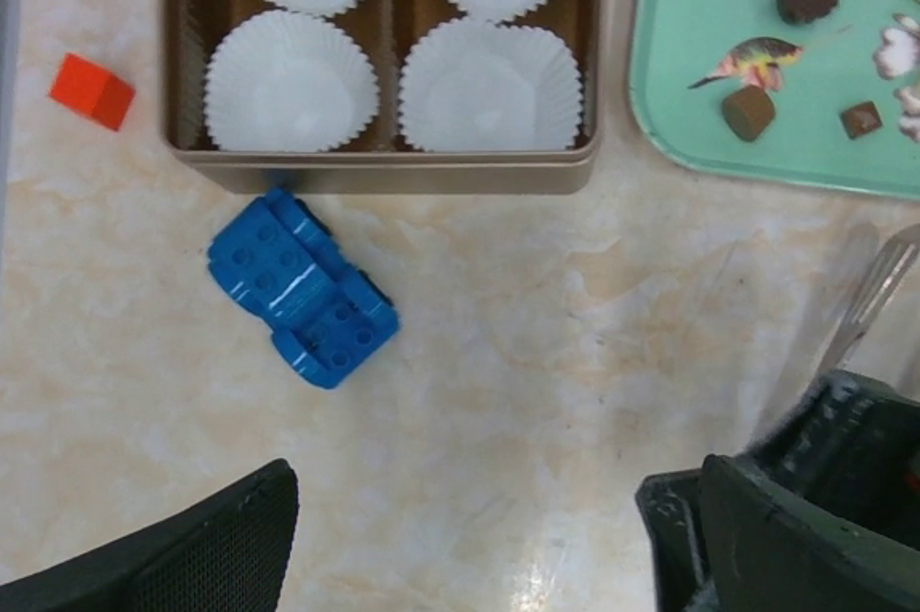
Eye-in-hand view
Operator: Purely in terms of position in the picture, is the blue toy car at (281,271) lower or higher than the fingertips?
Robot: Higher.
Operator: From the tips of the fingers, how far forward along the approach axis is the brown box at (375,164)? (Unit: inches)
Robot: Roughly 8 in.
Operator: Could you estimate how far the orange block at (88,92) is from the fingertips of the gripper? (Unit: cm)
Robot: Roughly 32 cm.
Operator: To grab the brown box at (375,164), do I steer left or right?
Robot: Left.
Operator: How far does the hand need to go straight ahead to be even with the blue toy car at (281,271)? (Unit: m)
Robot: Roughly 0.17 m.
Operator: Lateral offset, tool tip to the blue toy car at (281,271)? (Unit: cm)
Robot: Left: 10 cm.
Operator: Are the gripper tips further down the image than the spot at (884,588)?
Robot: No.
